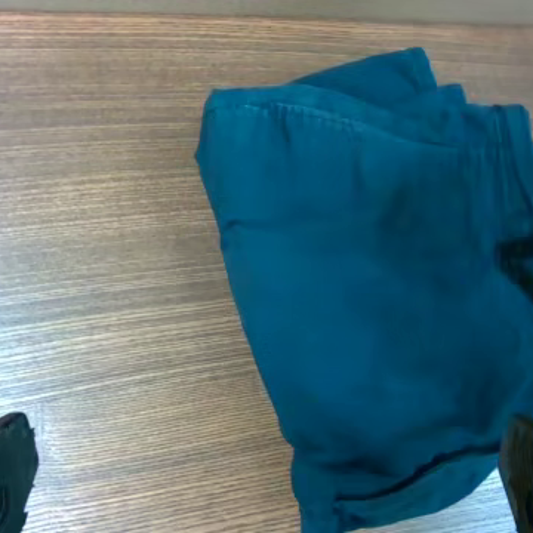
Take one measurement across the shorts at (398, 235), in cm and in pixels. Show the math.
Real size ≈ 32.2 cm
Edges: (349, 64), (472, 491)
Size in the image = sqrt((472 - 349)^2 + (491 - 64)^2) = 444 px
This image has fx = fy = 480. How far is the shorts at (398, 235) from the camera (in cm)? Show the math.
Distance from the camera = focal length * real size / size in the image = 480 * 32.2 / 444 = 34.8 cm
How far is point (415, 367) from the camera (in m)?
0.306
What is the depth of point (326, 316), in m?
0.302
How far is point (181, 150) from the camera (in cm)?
35.2
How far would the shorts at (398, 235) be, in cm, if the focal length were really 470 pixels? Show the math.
Distance from the camera = focal length * real size / size in the image = 470 * 32.2 / 444 = 34.1 cm
